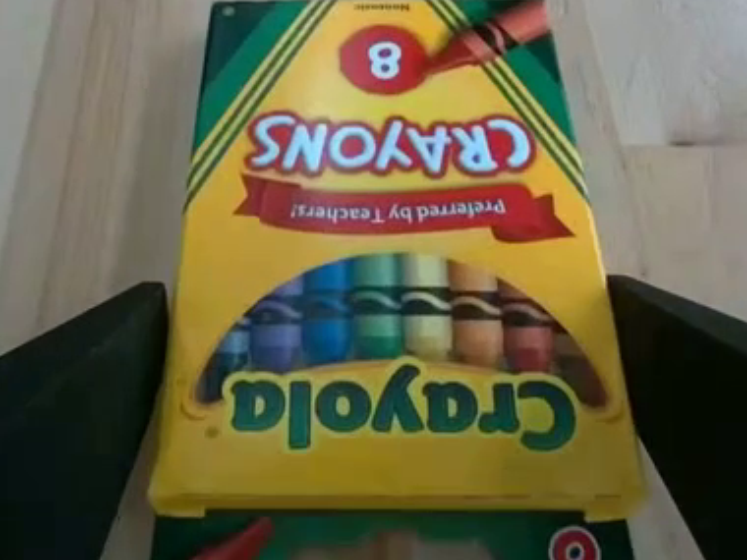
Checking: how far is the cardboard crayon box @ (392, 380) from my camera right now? Approximately 9.3 centimetres.
